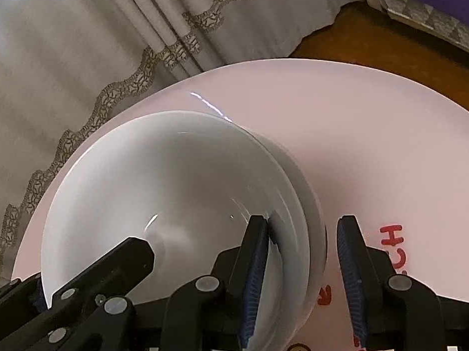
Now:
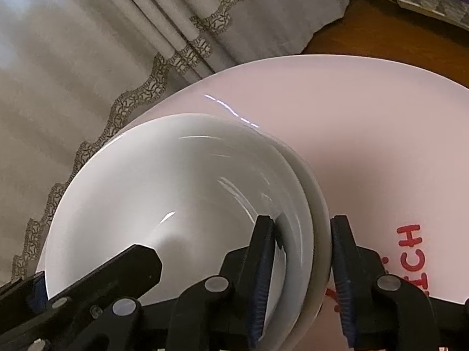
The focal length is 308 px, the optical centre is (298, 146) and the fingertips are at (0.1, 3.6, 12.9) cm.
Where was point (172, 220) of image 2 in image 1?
[164, 217]
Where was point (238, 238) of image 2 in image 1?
[230, 238]
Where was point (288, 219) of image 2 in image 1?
[281, 220]
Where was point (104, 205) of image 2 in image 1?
[98, 201]
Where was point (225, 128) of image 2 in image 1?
[217, 127]
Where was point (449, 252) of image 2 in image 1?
[428, 252]
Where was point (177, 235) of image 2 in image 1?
[168, 233]
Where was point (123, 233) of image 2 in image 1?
[117, 228]
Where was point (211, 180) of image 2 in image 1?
[203, 179]
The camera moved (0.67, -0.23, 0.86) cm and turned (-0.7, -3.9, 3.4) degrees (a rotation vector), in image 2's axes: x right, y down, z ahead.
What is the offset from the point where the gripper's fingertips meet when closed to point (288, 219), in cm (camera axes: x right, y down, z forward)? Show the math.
In image 1: (281, 220)
Lens distortion: small
With the camera's turn undone = (281, 220) rotated by (0.7, 3.9, -3.4) degrees = (306, 216)
Shift in x = 306 - 288 = 18 px
Pixels from centre = 306 - 298 = 8 px
Depth = (focal length * move right - pixels from centre * move ahead) / shift = (308 * 0.67 - 8 * 0.86) / 18 = (206.36 - 6.88) / 18 = 199.48 / 18 = 11.1 cm
Right of the camera = (x - centre x) * depth / focal length = (288 - 298) * 11.1 / 308 = -0.4 cm
Down from the camera = (y - centre y) * depth / focal length = (219 - 146) * 11.1 / 308 = 2.6 cm
From the fingertips = (right, down, depth) - fingertips = (-0.4, 2.6, 11.1) - (0.1, 3.6, 12.9) = (-0.5, -1.0, -1.8) cm
Between the fingers? maybe
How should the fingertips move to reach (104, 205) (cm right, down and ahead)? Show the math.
In image 1: (98, 201)
Lens distortion: noticeable, but triangulation still works here
With the camera's turn undone = (98, 201) rotated by (0.7, 3.9, -3.4) degrees = (130, 206)
Shift in x = 130 - 104 = 26 px
Pixels from centre = 130 - 298 = -168 px
Depth = (focal length * move right - pixels from centre * move ahead) / shift = (308 * 0.67 - (-168) * 0.86) / 26 = (206.36 - (-144.48)) / 26 = 350.84 / 26 = 13.5 cm
Right of the camera ≈ -10.1 cm
Down from the camera ≈ 3.1 cm
From the fingertips = (right, down, depth) - fingertips = (-10.1, 3.1, 13.5) - (0.1, 3.6, 12.9) = (-10.2, -0.5, 0.6) cm
Between the fingers? no
